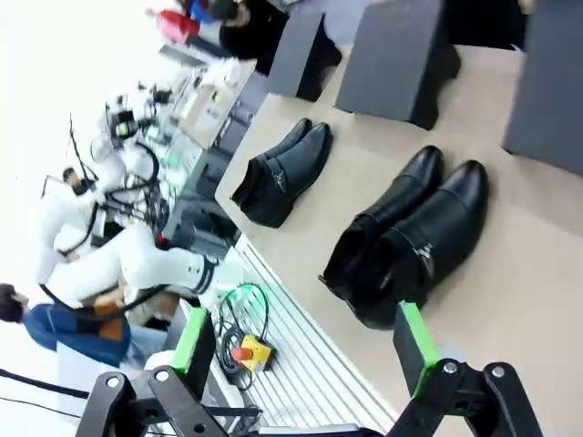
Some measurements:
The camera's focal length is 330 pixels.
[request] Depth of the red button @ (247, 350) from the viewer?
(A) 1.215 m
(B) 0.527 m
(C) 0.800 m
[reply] C
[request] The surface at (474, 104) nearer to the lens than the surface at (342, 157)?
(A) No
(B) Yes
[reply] B
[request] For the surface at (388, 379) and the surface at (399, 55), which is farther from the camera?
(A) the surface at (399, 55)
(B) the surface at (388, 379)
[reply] A
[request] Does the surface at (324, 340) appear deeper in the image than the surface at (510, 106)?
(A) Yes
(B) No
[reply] A
